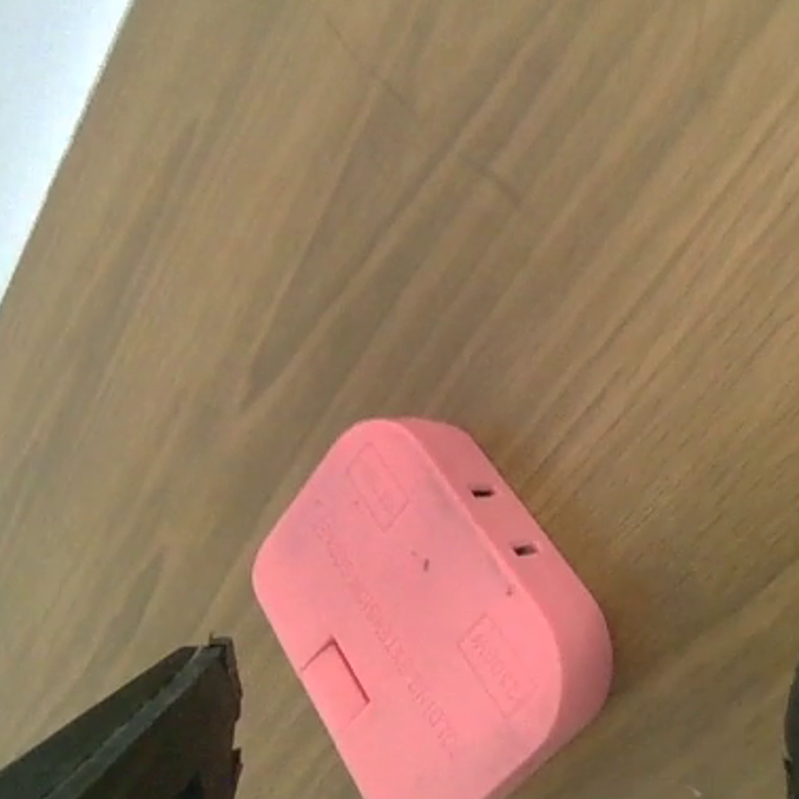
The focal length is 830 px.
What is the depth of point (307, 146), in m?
0.189
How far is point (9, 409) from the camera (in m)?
0.273
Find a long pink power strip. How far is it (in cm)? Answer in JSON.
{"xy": [442, 633], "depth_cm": 13.5}
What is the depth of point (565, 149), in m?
0.147
